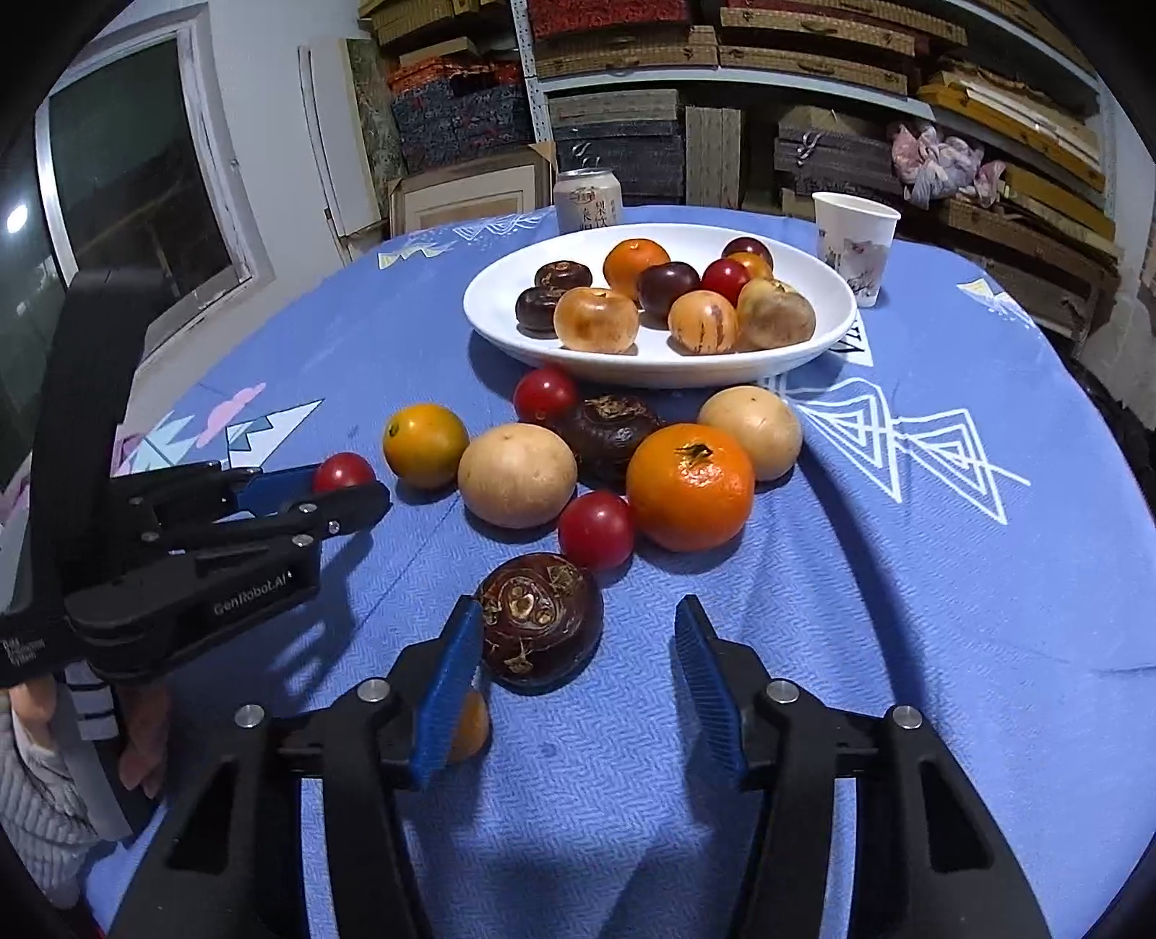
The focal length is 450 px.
Q: If y coordinates were measured upward from the bottom edge of the photo, which of the dark brown wrinkled fruit at (604, 432) or the paper cup would have the larger y?
A: the paper cup
Q: If you numbered the dark brown wrinkled fruit at (604, 432) and the paper cup from right to left, which would get number 1: the dark brown wrinkled fruit at (604, 432) or the paper cup?
A: the paper cup
Q: If every pixel's x is replaced by image width minus x, does the dark chestnut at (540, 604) then sit to the right or left of the paper cup?
A: right
Q: Moving straight at a fixed speed, which of the dark chestnut or the paper cup would take the camera more seconds to touch?
A: the paper cup
Q: Pushing a blind up over this picture from the bottom, which disappears first: the small orange fruit at (688, 477) or the paper cup?
A: the small orange fruit
